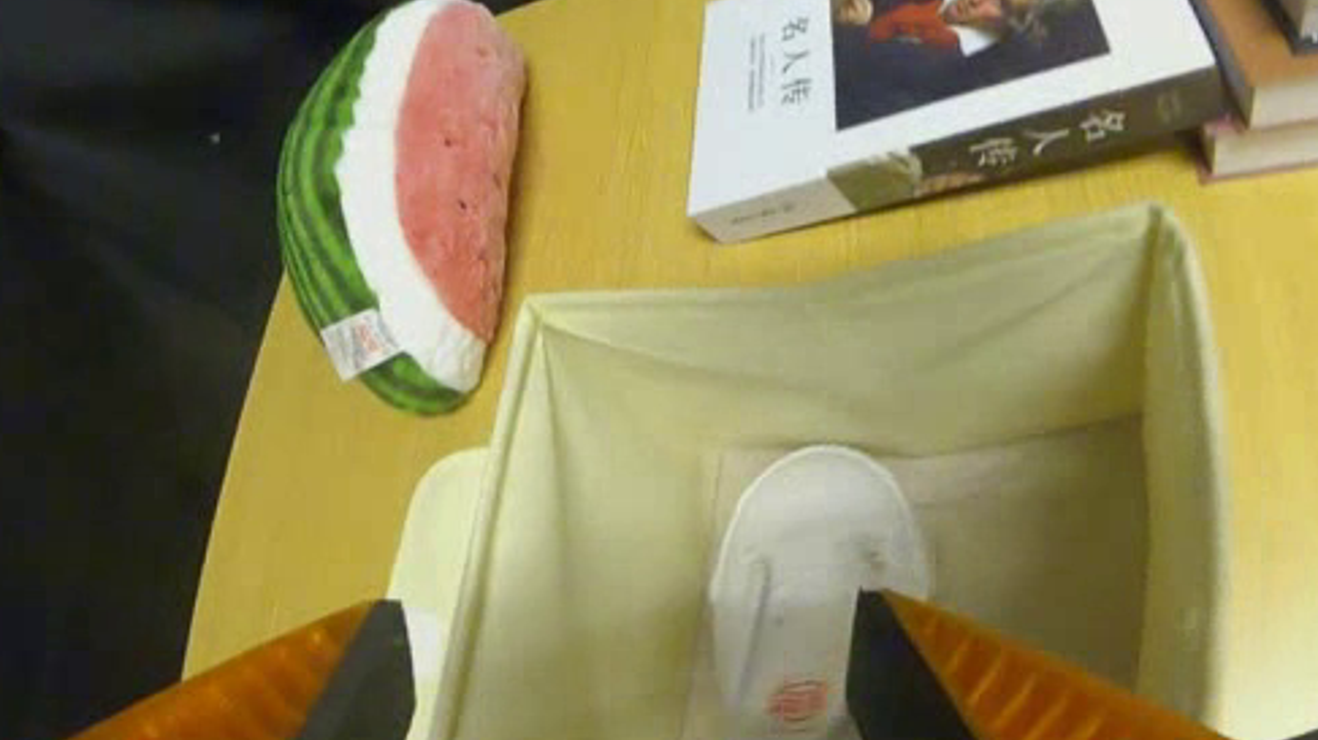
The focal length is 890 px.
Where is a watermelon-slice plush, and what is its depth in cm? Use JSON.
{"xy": [400, 139], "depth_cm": 47.8}
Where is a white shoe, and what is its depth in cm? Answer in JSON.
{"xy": [833, 527], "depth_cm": 32.1}
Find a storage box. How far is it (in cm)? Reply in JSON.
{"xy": [1002, 364], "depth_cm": 26.8}
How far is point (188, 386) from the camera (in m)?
0.976
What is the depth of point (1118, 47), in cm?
32.9
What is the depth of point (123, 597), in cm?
82.5
